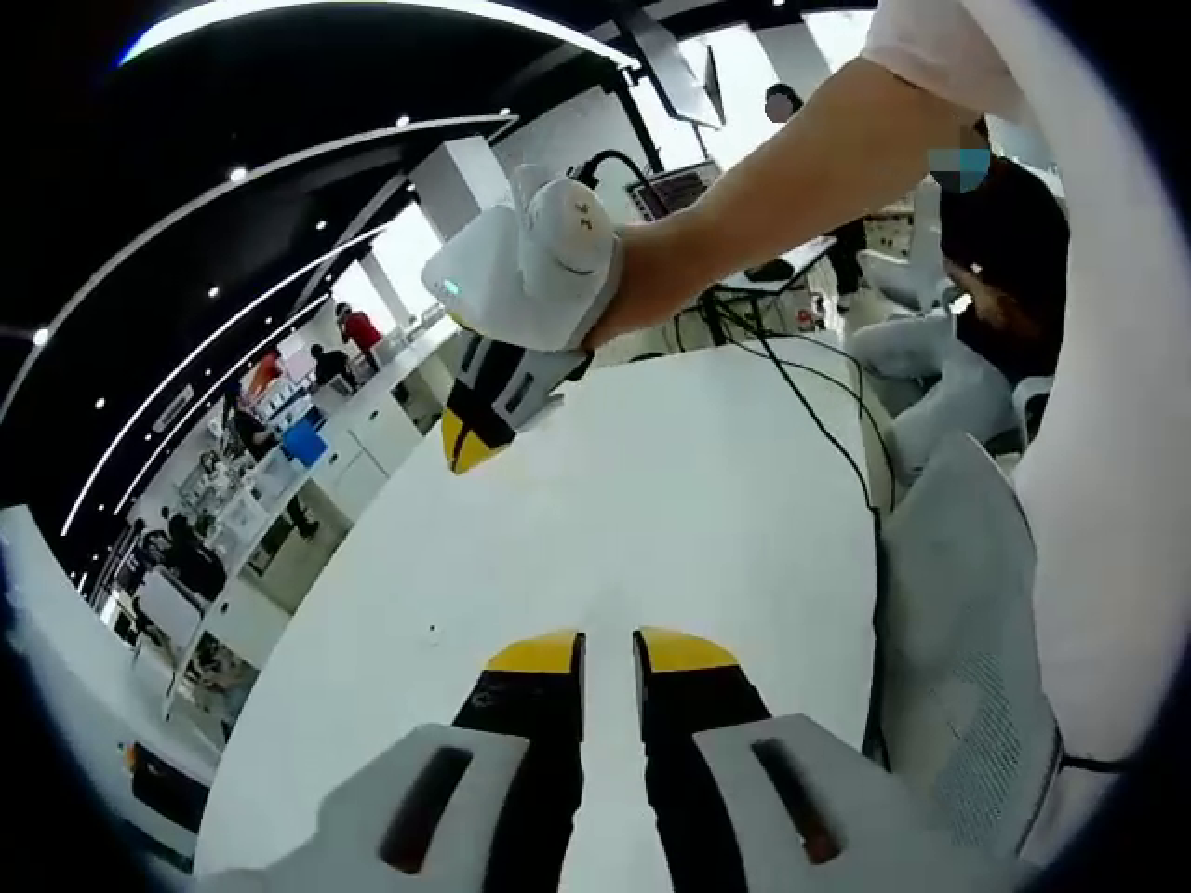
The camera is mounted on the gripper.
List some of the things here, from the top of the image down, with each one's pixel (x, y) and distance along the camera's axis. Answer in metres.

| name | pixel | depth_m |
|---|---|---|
| white desk | [806, 255] | 0.677 |
| blue box | [300, 439] | 1.872 |
| white desk | [689, 492] | 0.546 |

